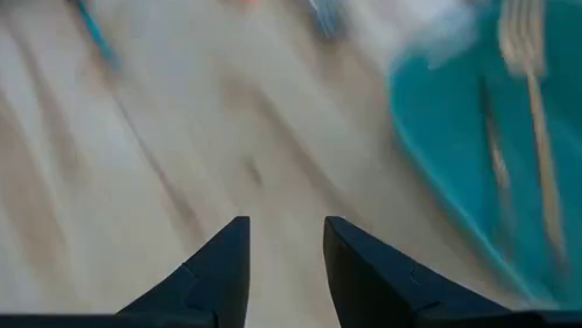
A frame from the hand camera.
- Depth estimate for the point at <54, 113>, please. Answer in centimetres.
- 37.2 centimetres
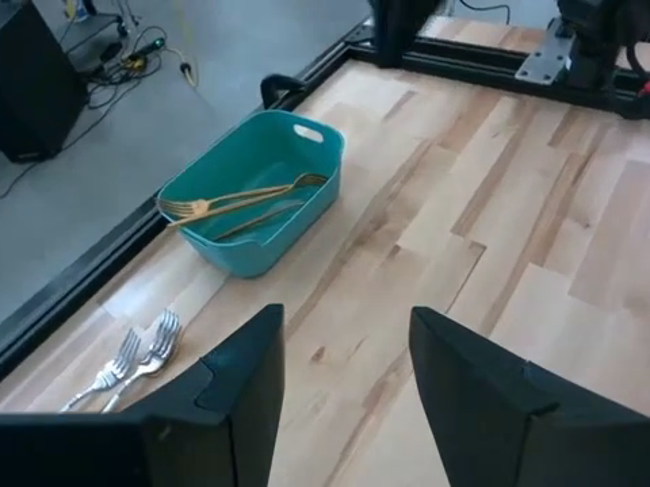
- Depth estimate for the point at <34, 186>, please. Answer in centimetres.
- 215.2 centimetres
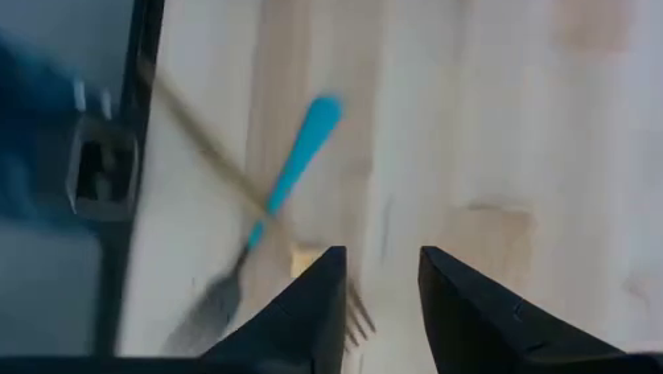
- Depth estimate for the point at <524, 235>, please. Answer in centimetres.
- 22.8 centimetres
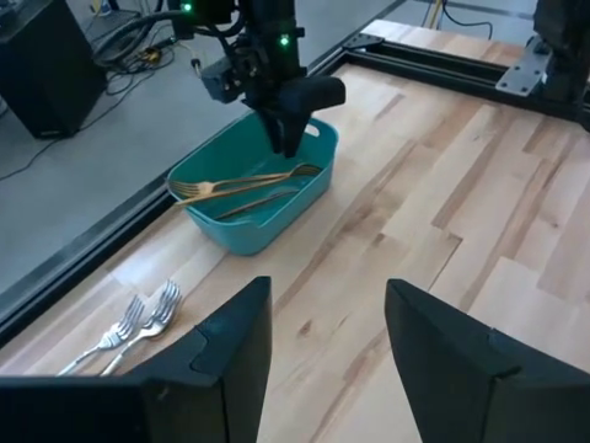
- Depth estimate for the point at <53, 239>, please. Answer in centimetres.
- 179.5 centimetres
